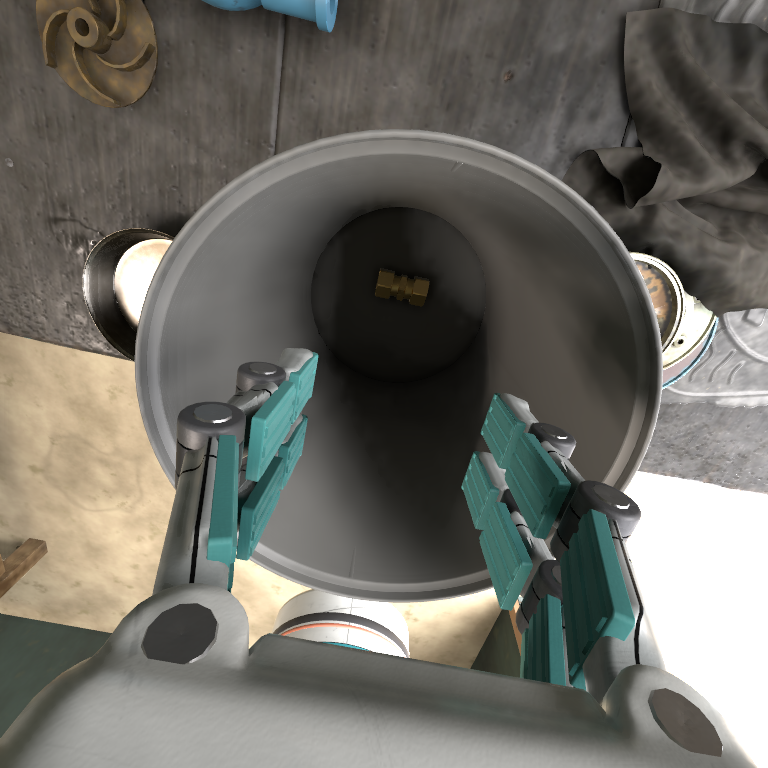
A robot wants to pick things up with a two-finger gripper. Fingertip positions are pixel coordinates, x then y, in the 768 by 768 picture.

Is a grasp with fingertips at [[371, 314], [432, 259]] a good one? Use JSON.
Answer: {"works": false, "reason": "blocked"}

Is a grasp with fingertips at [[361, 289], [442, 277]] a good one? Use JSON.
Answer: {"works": true}

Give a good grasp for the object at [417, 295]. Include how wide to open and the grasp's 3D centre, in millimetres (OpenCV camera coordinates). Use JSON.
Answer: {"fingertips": [[363, 278], [440, 292]], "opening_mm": 83, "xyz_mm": [19, -105, 408]}

